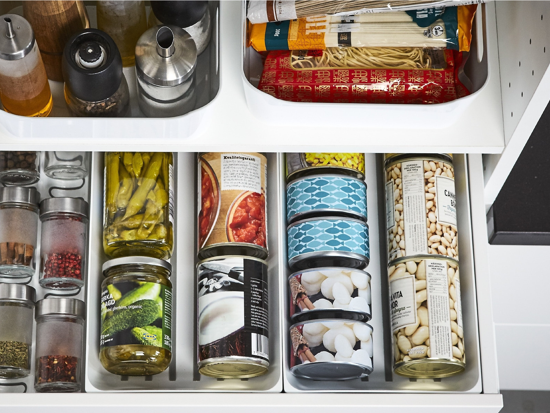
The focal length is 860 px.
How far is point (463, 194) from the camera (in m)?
0.923
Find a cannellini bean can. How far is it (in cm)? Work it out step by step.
Position in the image: (426, 317)
Opposite edges: (421, 257), (431, 377)
Size in pixels = √((431 - 421)² + (377 - 257)²) = 120 px
Real size ≈ 12.3 cm
Depth = focal length × real size / size in pixels = 860 × 12.3 / 120 = 88.2 cm
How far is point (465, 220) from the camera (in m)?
0.919
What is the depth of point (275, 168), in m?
0.951
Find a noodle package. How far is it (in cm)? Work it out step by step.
Position in the image: (370, 30)
Opposite edges: (249, 37), (472, 26)
Size in pixels = √((472 - 249)² + (37 - 26)²) = 223 px
Real size ≈ 21.1 cm
Depth = focal length × real size / size in pixels = 860 × 21.1 / 223 = 81.4 cm
